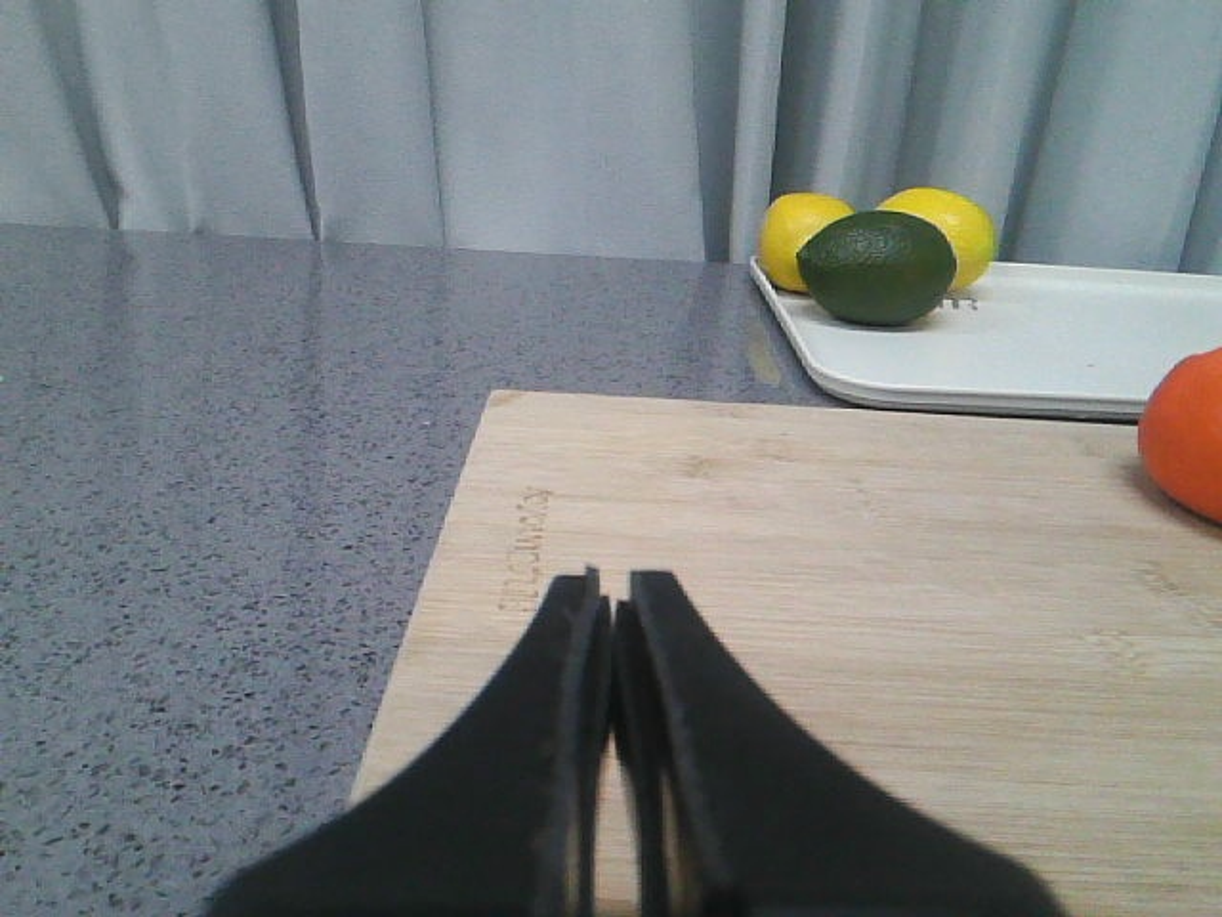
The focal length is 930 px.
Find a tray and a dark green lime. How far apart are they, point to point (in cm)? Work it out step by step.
Tray: pixel (1045, 342), depth: about 53.2 cm
Dark green lime: pixel (875, 266), depth: about 51.2 cm
Difference in the image plane: about 10.9 cm
Depth difference = 53.2 - 51.2 = 2.0 cm
Straight-line distance = sqrt(difference in the image plane^2 + depth difference^2) = sqrt(10.9^2 + 2.0^2) = 11.1 cm
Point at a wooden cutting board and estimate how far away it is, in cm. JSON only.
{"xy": [969, 597], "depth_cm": 26.3}
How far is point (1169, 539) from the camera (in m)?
0.301
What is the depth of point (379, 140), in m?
0.634
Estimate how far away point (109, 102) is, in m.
0.618
